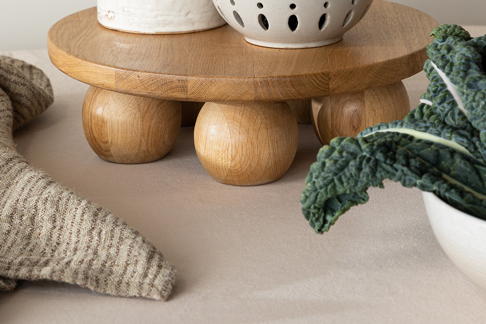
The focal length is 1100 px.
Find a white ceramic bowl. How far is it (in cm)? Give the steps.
Position in the image: (293, 12)
Edges: (220, 13), (367, 9)
Span in the image = sqrt((367 - 220)**2 + (13 - 9)**2) = 147 px
True span ~ 9.9 cm
Distance from the camera = focal length * true span / span in the image = 1100 * 9.9 / 147 = 74.1 cm
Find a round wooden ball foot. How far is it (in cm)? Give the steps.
Position in the image: (246, 141)
Edges: (194, 141), (297, 141)
Span in the image = 297 - 194 = 103 px
True span ~ 6.9 cm
Distance from the camera = focal length * true span / span in the image = 1100 * 6.9 / 103 = 73.7 cm
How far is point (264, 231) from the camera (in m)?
0.69
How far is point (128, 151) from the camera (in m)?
0.78
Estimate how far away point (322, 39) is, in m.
0.76
